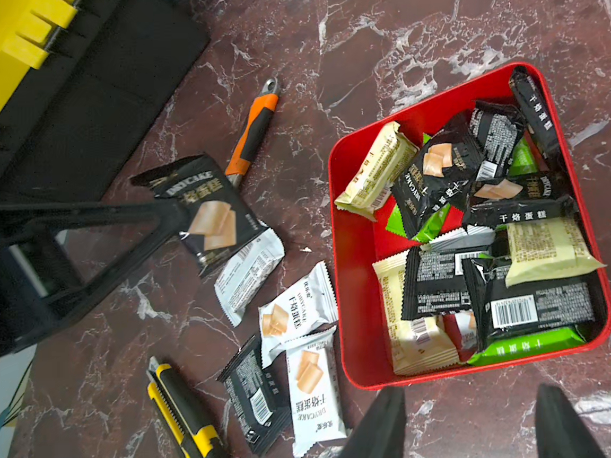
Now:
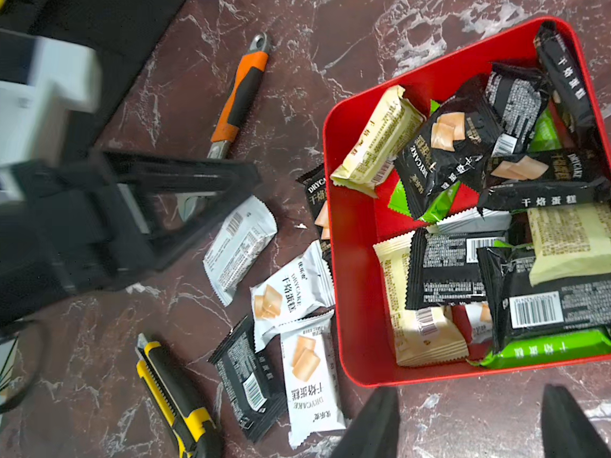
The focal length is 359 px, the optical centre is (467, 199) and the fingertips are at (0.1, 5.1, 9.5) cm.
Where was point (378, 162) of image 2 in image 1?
[377, 189]
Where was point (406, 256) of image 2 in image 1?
[401, 272]
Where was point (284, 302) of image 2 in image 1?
[290, 320]
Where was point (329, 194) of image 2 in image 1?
[332, 218]
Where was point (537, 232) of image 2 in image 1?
[513, 243]
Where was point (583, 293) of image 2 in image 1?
[555, 295]
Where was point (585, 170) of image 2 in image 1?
[553, 190]
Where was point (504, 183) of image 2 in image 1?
[484, 202]
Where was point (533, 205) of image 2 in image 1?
[509, 221]
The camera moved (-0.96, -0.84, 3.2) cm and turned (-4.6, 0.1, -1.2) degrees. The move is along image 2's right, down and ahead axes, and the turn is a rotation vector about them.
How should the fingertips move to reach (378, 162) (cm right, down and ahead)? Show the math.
In image 1: (377, 189)
Lens distortion: small
Corrected for the turn = (377, 189) rotated by (4.6, -0.1, 1.2) degrees = (376, 158)
Parallax in y = 158 − 162 = -4 px, too small to triangulate
Estimated depth ≈ 27.1 cm
Right of the camera ≈ -6.7 cm
Down from the camera ≈ -2.6 cm
Offset = (right, down, depth) − fingertips = (-6.7, -2.6, 27.1) − (0.1, 5.1, 9.5) = (-6.8, -7.7, 17.6) cm
Between the fingers? no
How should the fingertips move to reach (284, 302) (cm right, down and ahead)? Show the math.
In image 1: (290, 320)
Lens distortion: small, but non-square pixels can throw off triangulation
Estimated depth ≈ 30.4 cm
Right of the camera ≈ -15.5 cm
Down from the camera ≈ 8.2 cm
Offset = (right, down, depth) − fingertips = (-15.5, 8.2, 30.4) − (0.1, 5.1, 9.5) = (-15.6, 3.1, 20.9) cm
Between the fingers? no
